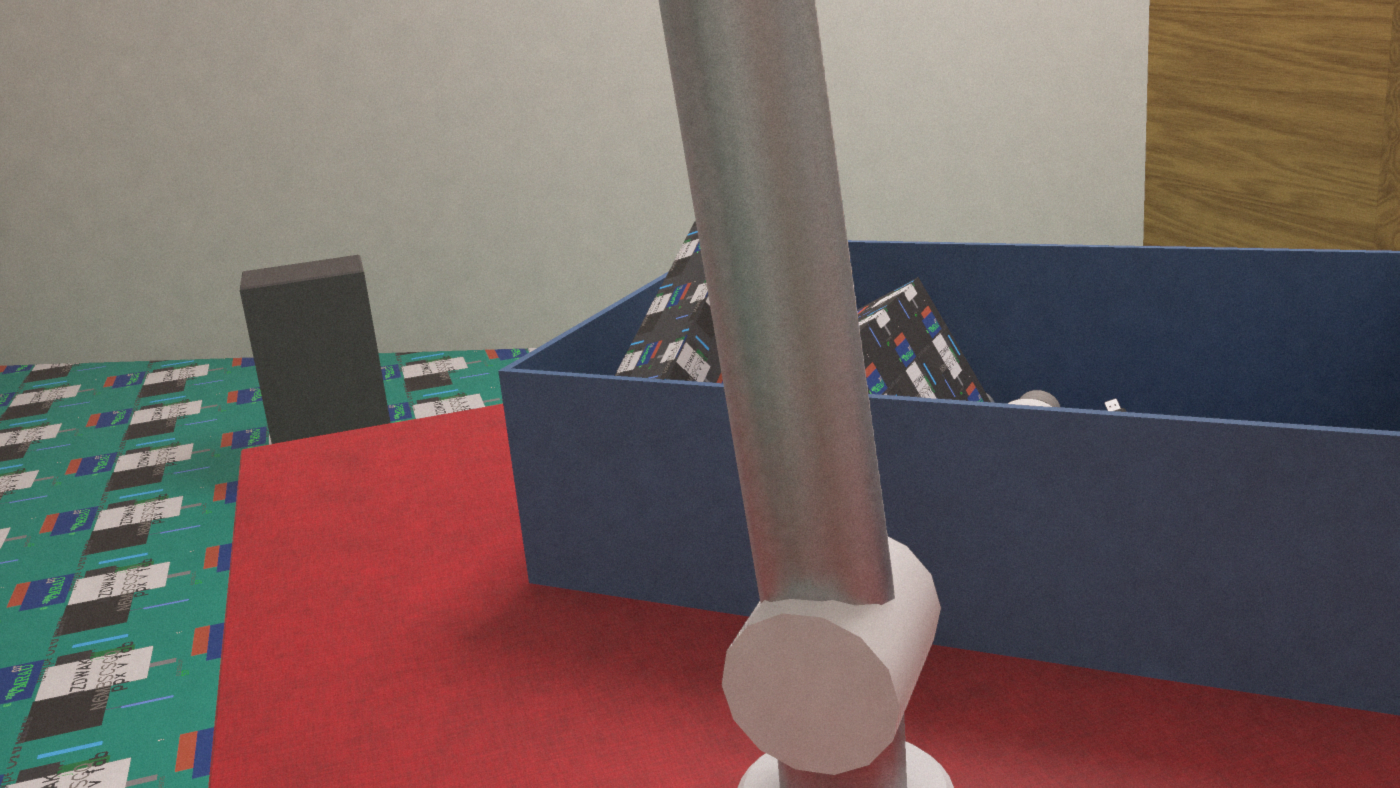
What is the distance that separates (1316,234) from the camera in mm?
2082

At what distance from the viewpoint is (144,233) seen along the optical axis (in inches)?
164.07

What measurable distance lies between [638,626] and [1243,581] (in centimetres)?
39.5

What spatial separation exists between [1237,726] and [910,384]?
1.088 feet

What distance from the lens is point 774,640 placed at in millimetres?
606

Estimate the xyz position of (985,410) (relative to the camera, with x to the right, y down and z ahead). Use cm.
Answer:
(17.2, 1.0, 79.7)

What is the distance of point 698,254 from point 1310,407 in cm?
53.3

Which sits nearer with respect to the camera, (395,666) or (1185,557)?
(1185,557)

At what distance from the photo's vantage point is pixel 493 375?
3858 millimetres

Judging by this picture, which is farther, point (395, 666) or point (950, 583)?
point (395, 666)

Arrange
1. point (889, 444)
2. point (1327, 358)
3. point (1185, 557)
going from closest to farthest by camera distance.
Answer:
point (1185, 557), point (889, 444), point (1327, 358)

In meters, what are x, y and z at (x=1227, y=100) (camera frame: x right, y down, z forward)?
(0.889, -0.494, 2.230)

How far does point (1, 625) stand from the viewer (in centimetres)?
261.5

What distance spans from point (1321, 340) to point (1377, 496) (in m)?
0.397

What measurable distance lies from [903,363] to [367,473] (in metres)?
0.540

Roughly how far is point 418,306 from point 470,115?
0.625 metres

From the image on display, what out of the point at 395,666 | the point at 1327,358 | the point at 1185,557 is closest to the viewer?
the point at 1185,557

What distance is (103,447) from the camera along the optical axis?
355.9cm

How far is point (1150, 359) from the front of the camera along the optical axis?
3.740ft

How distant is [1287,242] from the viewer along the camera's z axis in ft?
7.051

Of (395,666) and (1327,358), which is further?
(1327,358)

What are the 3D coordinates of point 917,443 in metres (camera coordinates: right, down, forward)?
(0.135, 0.031, 0.824)

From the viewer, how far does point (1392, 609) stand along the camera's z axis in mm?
734
